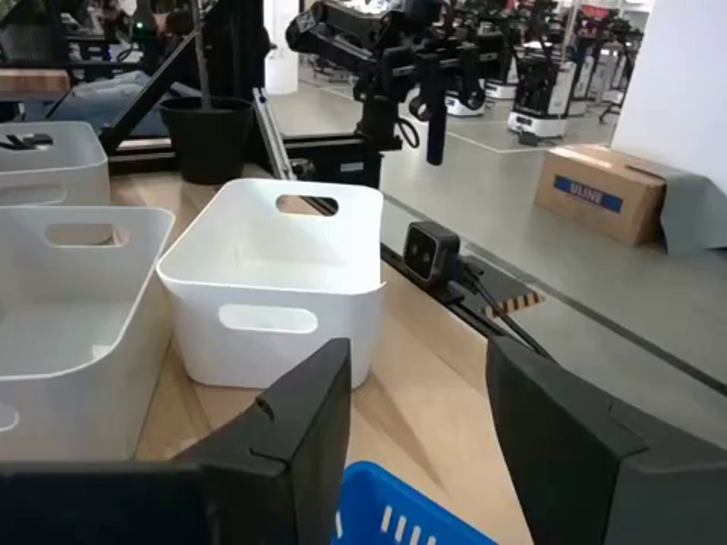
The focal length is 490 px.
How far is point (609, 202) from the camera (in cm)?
269.9
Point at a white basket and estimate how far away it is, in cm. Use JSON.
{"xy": [267, 271], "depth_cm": 46.3}
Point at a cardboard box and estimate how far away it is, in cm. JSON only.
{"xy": [600, 186], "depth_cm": 272.7}
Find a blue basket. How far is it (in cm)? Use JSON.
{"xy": [385, 513], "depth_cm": 20.9}
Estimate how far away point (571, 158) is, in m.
2.855
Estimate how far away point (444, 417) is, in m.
0.315
